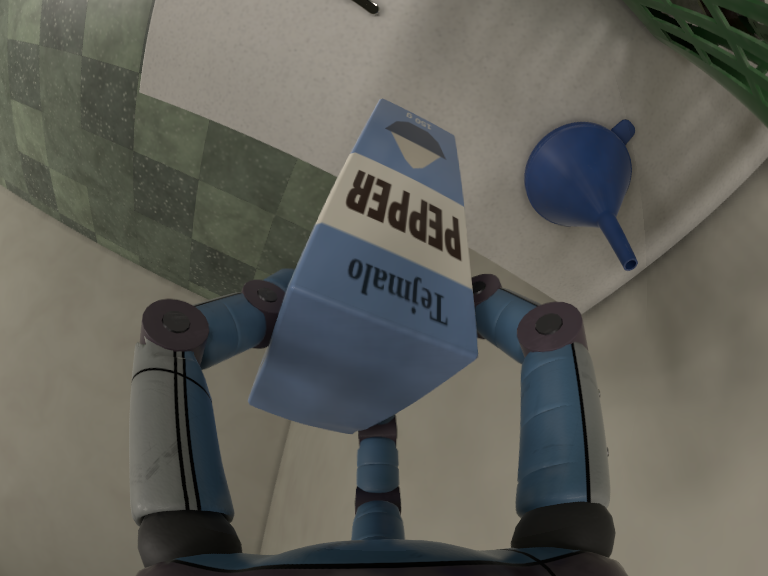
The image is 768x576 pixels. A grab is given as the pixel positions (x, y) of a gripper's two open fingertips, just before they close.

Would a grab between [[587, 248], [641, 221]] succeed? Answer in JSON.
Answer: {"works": true}

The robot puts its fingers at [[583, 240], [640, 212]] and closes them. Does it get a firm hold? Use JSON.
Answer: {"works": true}

